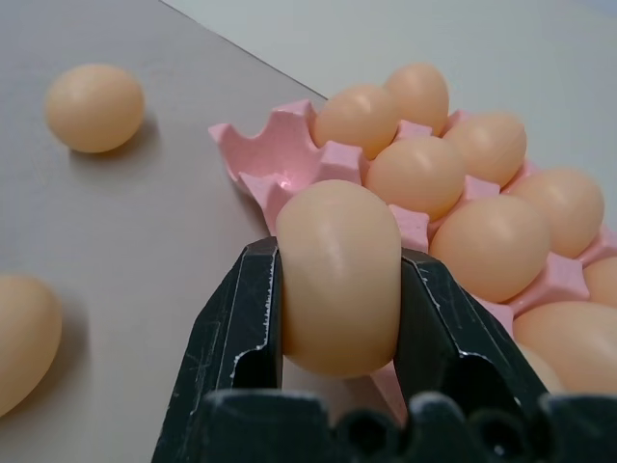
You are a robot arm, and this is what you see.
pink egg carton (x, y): <290, 135>
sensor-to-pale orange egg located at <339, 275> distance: 7.9 centimetres
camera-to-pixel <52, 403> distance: 12.6 centimetres
